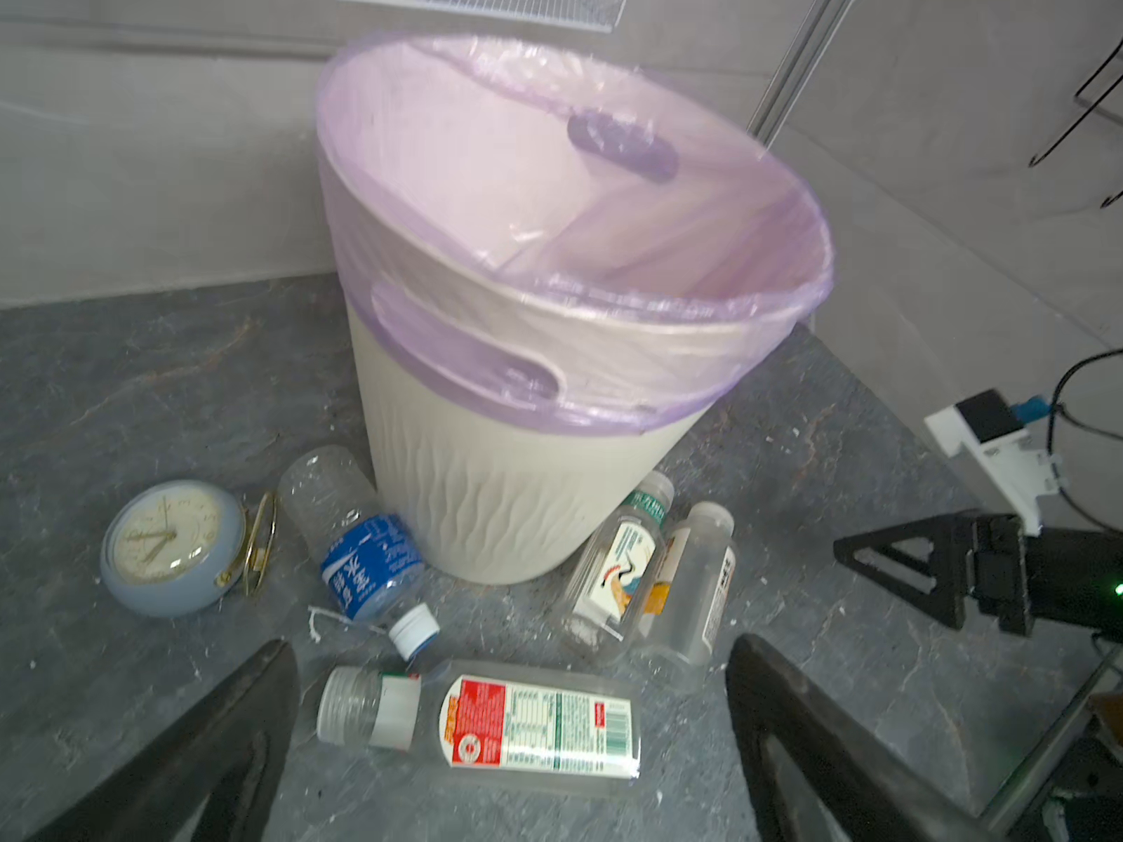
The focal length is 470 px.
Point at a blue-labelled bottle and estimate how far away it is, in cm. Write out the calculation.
Position in the image: (359, 539)
Edges: (304, 455), (421, 649)
Apparent size = sqrt((421 - 304)^2 + (649 - 455)^2) = 227 px
Actual size ≈ 16.1 cm
Distance from the camera = focal length * actual size / apparent size = 470 * 16.1 / 227 = 33.3 cm
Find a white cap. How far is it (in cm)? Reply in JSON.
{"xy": [415, 629], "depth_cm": 32.7}
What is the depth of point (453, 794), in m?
0.32
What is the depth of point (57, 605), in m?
0.33
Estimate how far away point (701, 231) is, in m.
0.33
